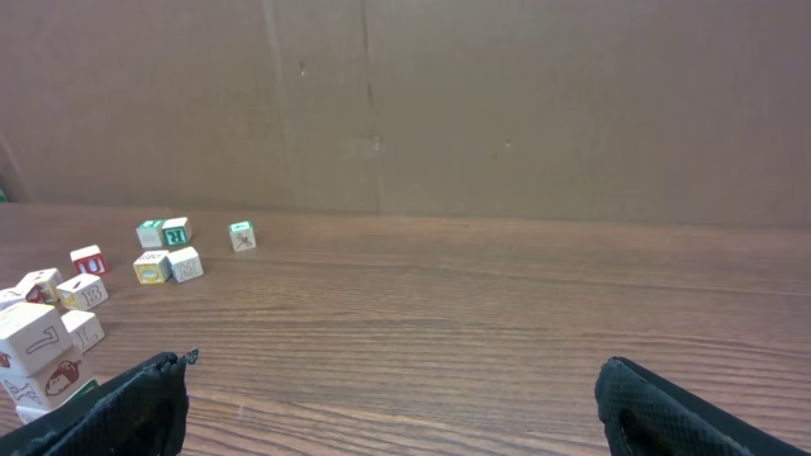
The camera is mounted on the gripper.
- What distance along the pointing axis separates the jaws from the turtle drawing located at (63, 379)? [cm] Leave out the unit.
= 15.0
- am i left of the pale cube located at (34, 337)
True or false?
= false
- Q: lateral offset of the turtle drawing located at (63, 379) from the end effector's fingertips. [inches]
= left by 9.7
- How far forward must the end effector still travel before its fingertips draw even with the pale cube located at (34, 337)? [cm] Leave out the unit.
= 14.4
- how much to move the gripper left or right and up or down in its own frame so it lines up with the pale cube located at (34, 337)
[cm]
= left by 24.7, then down by 11.0
